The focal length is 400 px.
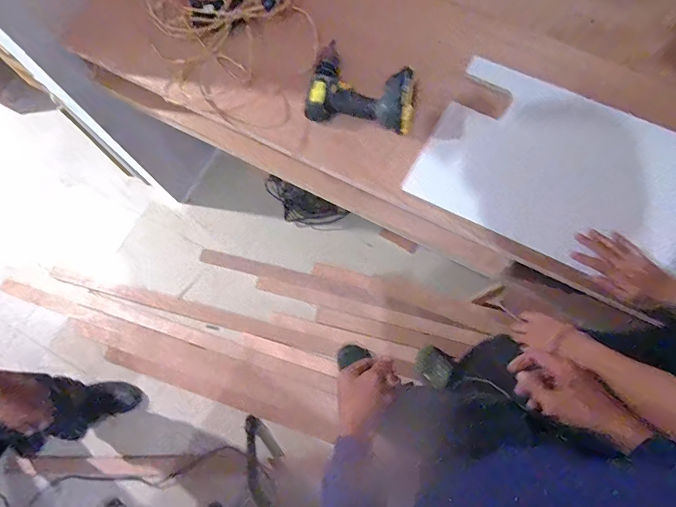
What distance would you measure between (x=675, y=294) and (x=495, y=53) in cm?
68.3

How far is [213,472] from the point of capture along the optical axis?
1.38 meters

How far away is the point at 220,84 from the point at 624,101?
92.6 centimetres

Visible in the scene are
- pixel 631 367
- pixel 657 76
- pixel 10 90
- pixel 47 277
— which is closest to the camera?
pixel 631 367

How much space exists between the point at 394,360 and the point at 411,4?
3.494 ft

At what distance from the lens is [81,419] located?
134.7 cm

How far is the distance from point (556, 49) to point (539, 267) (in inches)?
20.70

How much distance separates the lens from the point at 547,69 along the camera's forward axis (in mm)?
975

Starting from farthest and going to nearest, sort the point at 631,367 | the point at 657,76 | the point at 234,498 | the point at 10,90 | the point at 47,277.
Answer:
the point at 10,90 → the point at 47,277 → the point at 234,498 → the point at 657,76 → the point at 631,367

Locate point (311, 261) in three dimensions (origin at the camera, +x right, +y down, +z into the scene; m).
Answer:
(-0.107, 0.031, 1.618)

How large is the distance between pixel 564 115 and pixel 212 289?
1239 mm

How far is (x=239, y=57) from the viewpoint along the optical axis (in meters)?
0.87

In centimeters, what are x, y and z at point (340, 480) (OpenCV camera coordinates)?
(0.3, 27.1, 48.1)

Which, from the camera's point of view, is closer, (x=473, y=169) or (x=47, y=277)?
(x=473, y=169)

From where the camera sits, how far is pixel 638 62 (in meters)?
0.82

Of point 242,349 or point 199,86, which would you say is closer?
point 199,86

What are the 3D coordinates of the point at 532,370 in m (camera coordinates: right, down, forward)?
(0.275, 0.166, 0.571)

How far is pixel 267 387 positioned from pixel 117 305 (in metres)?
0.64

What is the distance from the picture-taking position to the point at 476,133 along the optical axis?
2.767ft

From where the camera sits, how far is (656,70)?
81.0 cm

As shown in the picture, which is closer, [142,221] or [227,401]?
[227,401]

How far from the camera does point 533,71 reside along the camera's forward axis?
0.99 meters

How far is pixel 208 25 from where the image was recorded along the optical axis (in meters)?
0.88
